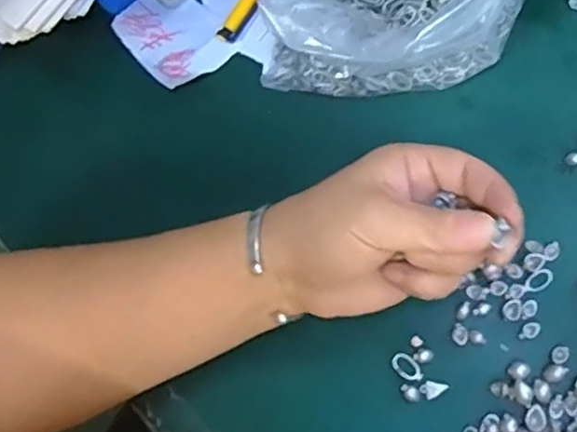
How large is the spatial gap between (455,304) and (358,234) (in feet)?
0.330

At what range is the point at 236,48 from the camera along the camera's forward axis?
41.6 cm

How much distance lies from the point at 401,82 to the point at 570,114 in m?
0.104

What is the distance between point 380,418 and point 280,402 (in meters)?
0.055

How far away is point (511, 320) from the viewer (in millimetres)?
340

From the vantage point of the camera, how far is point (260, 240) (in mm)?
305

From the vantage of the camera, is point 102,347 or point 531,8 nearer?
point 102,347

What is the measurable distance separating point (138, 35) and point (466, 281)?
25.6 cm

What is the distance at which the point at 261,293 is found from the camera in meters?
0.311

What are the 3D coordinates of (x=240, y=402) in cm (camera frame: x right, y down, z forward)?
(-2.1, 9.8, 37.6)

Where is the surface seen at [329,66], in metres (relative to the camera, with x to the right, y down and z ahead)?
(0.025, -0.091, 0.381)

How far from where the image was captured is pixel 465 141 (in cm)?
37.9

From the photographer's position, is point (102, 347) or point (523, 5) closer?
point (102, 347)

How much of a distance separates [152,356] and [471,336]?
0.159 meters

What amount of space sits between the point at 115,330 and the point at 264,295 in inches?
2.61

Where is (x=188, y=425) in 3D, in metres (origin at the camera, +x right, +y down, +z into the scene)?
(-0.047, 0.107, 0.378)

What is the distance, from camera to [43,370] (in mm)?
322

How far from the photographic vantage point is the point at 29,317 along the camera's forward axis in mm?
317

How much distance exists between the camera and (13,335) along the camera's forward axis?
1.033ft

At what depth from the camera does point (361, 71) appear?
37.7 cm
